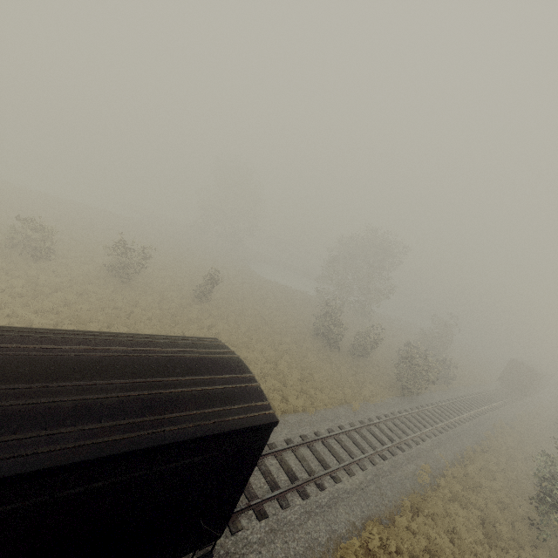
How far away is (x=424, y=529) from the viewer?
11766 mm

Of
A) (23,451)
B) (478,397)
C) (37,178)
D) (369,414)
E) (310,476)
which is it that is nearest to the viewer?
(23,451)

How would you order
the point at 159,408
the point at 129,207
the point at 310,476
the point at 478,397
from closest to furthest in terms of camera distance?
the point at 159,408, the point at 310,476, the point at 478,397, the point at 129,207

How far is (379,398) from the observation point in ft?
69.7

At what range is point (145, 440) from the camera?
4.49 metres

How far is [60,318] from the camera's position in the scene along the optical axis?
588 inches

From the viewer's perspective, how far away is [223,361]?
7258 mm

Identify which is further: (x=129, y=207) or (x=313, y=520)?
(x=129, y=207)

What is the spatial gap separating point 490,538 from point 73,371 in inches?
740

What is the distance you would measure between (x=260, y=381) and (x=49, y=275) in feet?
53.7

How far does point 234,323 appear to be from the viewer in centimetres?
2352

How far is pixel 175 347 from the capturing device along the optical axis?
7.10 metres

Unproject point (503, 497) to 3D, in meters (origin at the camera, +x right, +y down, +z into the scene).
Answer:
(13.32, 12.95, 16.55)

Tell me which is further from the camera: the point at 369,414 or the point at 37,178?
the point at 37,178

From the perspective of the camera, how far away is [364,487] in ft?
40.2

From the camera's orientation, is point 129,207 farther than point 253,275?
Yes

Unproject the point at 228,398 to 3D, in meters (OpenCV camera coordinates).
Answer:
(-1.10, 2.62, 6.13)
